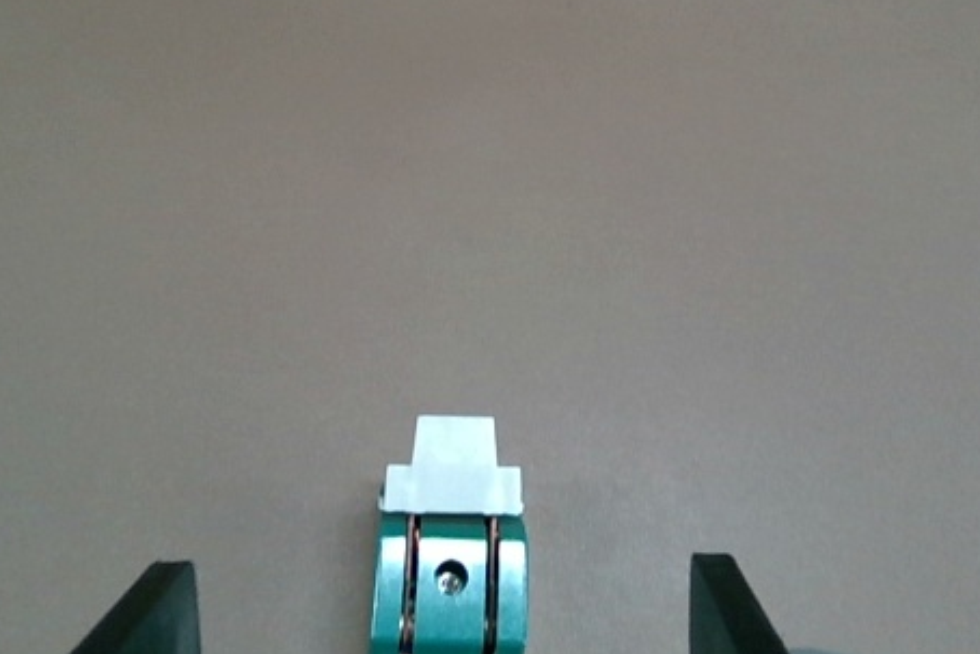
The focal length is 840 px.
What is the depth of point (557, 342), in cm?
30.2
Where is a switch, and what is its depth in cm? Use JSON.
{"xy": [452, 622], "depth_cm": 21.3}
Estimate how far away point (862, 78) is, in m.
0.378
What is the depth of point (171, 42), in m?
0.345
